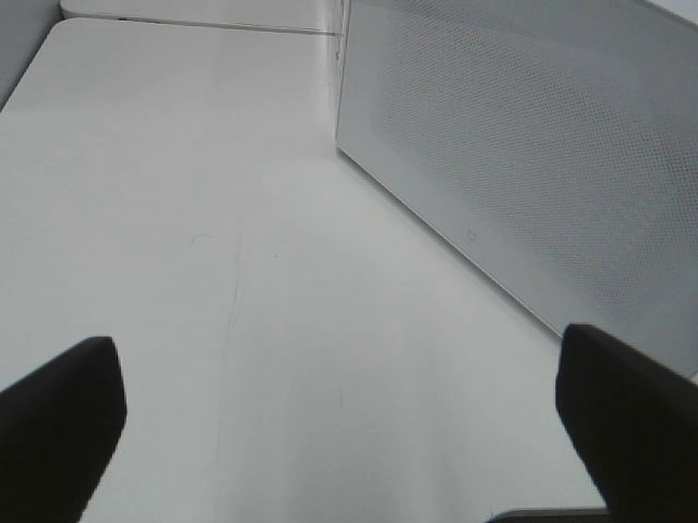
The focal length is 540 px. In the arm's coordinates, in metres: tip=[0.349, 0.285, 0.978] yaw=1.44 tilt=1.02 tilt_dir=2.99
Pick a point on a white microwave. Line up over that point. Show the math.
White microwave: pixel (531, 124)
Where the gripper would land: below the image
Error right in the image ≈ 0.130 m
Error up in the image ≈ 0.230 m
Image right, in the arm's axes = (cos(yaw), sin(yaw)) = (cos(1.44), sin(1.44)) = (0.130, 0.991)
Image up, in the arm's axes = (-sin(yaw), cos(yaw)) = (-0.991, 0.130)
Move = error right · image right + error up · image up = 0.130 · (0.130, 0.991) + 0.230 · (-0.991, 0.130) = (-0.211, 0.159) m
Goal = tip + move = (0.349, 0.285) + (-0.211, 0.159) = (0.138, 0.444) m
Distance to move = √((-0.211)² + 0.159²) = 0.264 m
Lined up already (within 0.02 m)? 0.264 ≥ 0.02, so no
